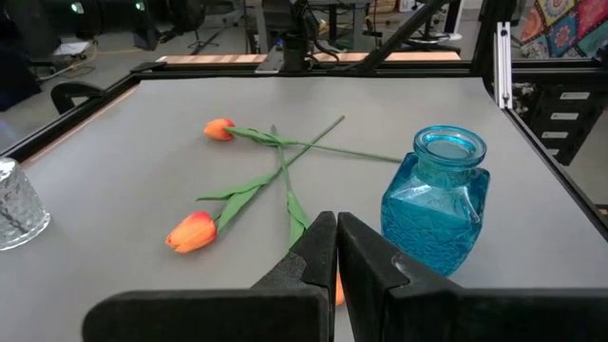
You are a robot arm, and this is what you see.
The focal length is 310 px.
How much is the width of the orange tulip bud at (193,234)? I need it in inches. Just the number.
1.7
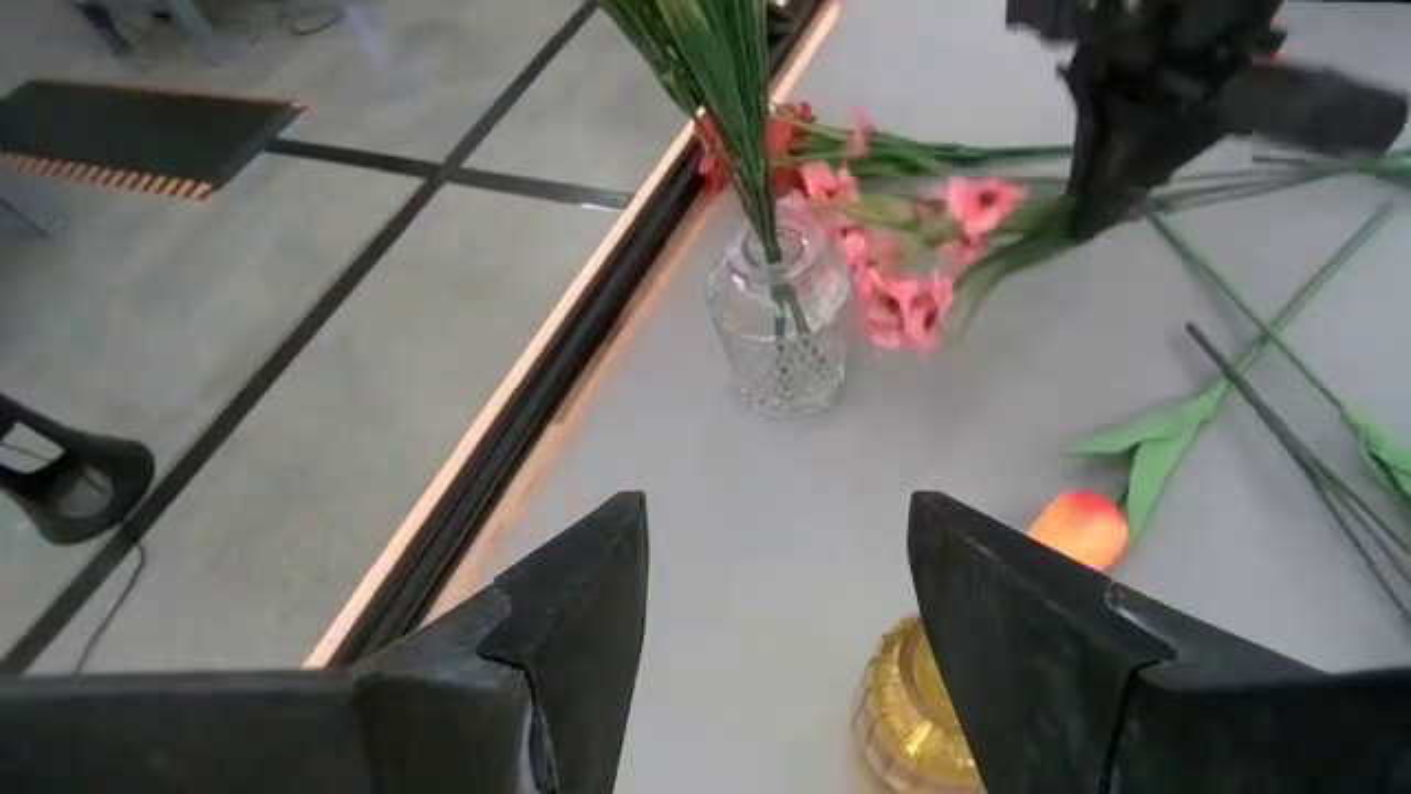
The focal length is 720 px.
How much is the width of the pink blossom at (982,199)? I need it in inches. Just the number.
1.3
